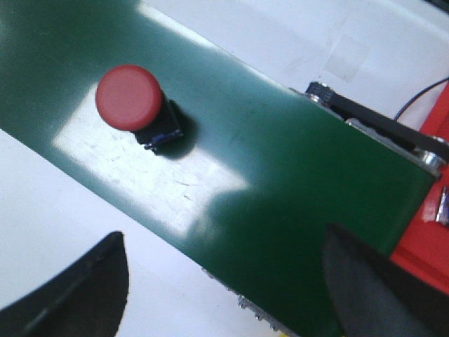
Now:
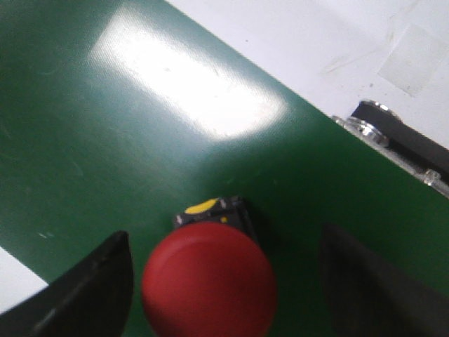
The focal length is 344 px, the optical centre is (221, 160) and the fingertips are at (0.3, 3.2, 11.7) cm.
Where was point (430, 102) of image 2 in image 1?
[361, 85]
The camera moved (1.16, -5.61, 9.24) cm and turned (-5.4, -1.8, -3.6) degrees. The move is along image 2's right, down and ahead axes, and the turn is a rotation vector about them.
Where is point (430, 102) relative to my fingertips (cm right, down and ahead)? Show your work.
Same point in image 1: (361, 85)
Lens distortion: small
Without the rotation = (361, 85) rotated by (5.4, 1.8, 3.6) degrees = (383, 59)
Shift in x = 383 - 430 = -47 px
Pixels from centre = 383 - 221 = 162 px
Depth = (focal length * move right - pixels from centre * move ahead) / shift = (344 * 1.16 - 162 * 9.24) / (-47) = (399.04 - 1496.88) / (-47) = -1097.84 / (-47) = 23.4 cm
Right of the camera ≈ 14.0 cm
Down from the camera ≈ -3.9 cm
Offset = (right, down, depth) - fingertips = (14.0, -3.9, 23.4) - (0.3, 3.2, 11.7) = (13.7, -7.1, 11.7) cm
Between the fingers? no
